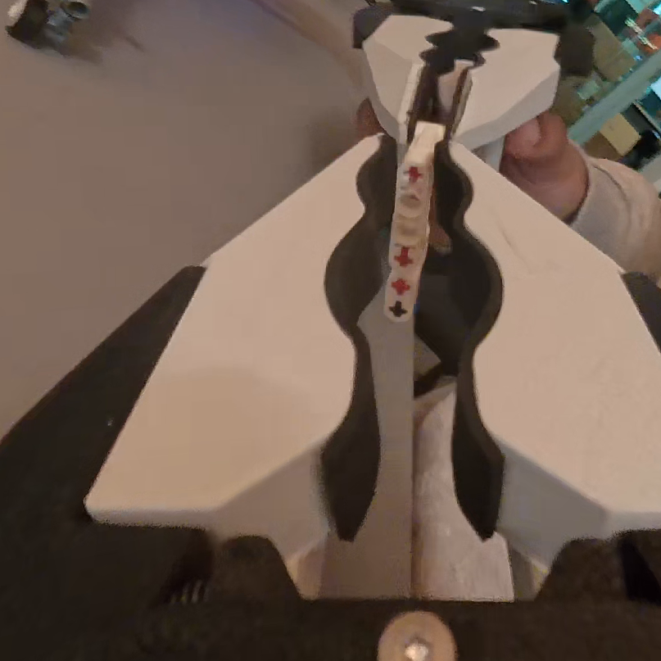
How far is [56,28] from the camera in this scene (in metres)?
0.212

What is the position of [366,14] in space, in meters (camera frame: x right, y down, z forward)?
(0.014, -0.119, 0.228)

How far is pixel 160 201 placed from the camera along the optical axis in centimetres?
21.7

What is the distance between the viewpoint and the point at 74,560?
0.069 metres

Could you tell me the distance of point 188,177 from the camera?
0.764 ft

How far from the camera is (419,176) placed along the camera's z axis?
0.448ft

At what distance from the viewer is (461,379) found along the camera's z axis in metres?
0.082

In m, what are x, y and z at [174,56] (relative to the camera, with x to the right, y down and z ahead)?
(-0.064, -0.119, 0.275)

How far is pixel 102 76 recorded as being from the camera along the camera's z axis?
0.763ft

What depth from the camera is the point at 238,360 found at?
0.085 meters

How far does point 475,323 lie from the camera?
99mm
